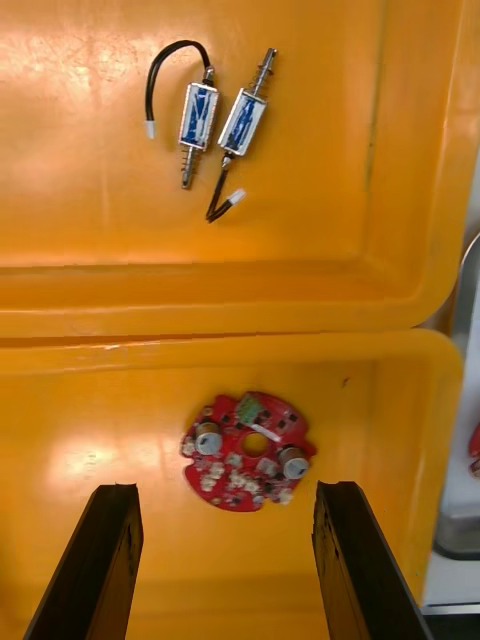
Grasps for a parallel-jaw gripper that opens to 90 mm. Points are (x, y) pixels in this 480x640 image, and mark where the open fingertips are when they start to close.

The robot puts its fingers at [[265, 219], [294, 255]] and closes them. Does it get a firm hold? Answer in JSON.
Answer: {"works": false, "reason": "misses"}

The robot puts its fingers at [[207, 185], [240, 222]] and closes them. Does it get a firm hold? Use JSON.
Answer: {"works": true}

